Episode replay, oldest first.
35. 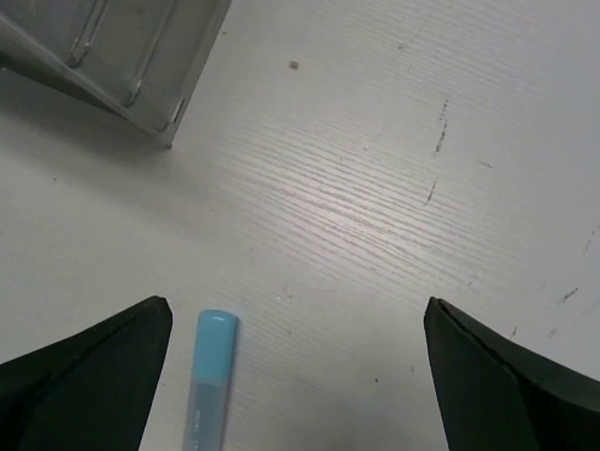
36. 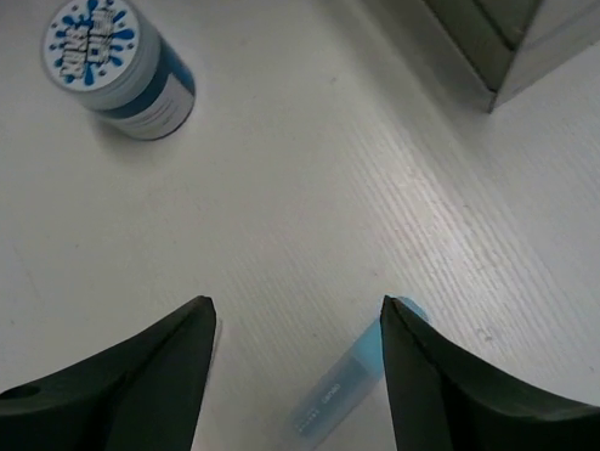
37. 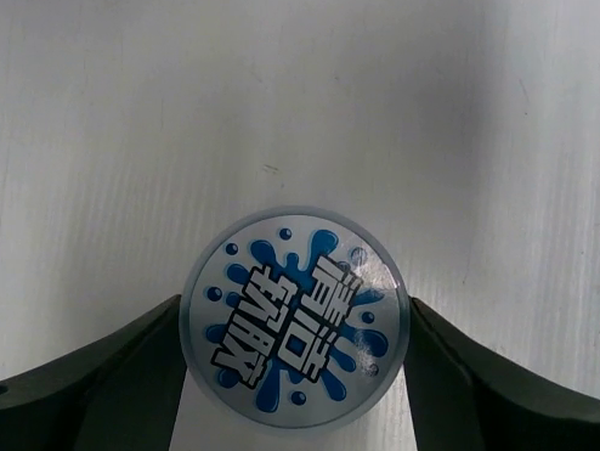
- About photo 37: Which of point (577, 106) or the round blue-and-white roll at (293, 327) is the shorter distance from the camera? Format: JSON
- {"answer": "round blue-and-white roll at (293, 327)"}
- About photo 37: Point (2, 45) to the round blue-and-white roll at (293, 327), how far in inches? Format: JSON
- {"answer_in": 7.1}
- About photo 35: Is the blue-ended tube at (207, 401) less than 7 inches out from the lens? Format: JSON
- {"answer": false}
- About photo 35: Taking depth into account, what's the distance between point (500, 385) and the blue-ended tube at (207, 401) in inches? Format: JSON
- {"answer_in": 9.7}
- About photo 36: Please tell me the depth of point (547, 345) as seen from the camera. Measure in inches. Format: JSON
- {"answer_in": 10.3}
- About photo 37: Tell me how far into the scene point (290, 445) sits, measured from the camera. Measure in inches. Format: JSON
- {"answer_in": 7.6}
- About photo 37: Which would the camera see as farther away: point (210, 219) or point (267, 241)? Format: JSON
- {"answer": "point (210, 219)"}
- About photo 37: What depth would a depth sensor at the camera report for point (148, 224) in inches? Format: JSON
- {"answer_in": 7.9}
